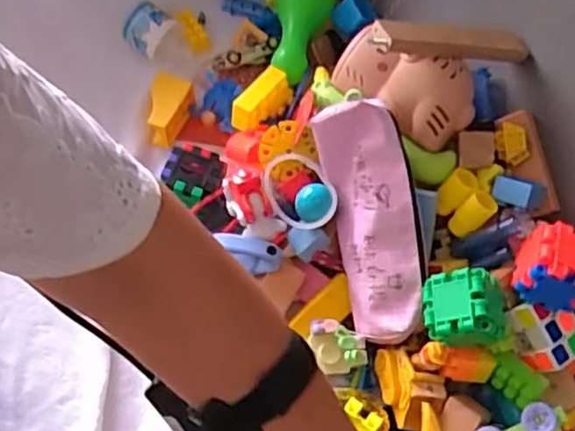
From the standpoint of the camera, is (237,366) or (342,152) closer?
(237,366)

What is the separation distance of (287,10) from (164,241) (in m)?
0.413

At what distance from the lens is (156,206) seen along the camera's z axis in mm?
326

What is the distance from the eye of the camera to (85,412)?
1.761 ft

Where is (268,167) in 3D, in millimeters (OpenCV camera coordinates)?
(-17, -42, 598)

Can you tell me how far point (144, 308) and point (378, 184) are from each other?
25.2cm

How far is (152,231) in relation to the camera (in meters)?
0.330

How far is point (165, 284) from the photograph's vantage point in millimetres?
334

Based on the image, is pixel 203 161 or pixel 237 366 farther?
pixel 203 161

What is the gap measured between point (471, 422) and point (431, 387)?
39 mm

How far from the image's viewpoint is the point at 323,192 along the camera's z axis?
22.29 inches

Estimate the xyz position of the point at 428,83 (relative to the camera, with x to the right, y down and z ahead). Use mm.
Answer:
(111, -103, 536)

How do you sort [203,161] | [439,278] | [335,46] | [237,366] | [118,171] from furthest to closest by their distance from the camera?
[335,46] → [203,161] → [439,278] → [237,366] → [118,171]

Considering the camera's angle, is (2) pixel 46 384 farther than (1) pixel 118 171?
Yes

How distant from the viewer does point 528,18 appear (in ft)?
1.955

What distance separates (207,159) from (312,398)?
0.961ft

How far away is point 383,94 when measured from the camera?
55.6cm

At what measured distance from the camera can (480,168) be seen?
0.556 meters

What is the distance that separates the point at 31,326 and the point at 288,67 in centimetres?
33.8

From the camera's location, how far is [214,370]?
35.6 cm

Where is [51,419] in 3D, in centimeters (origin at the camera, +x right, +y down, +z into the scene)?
(-18.8, 16.2, 53.9)

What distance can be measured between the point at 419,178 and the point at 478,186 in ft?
0.158

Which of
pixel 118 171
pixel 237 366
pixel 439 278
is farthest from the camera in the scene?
pixel 439 278
